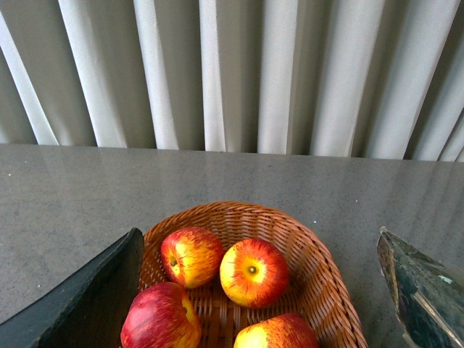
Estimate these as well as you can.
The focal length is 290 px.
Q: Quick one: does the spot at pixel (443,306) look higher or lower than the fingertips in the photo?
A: lower
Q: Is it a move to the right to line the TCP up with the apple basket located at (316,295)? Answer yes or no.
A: yes
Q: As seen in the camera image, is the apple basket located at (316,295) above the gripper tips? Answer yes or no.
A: no
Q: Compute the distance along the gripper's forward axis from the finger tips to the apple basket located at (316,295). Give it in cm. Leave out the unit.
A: 12.5
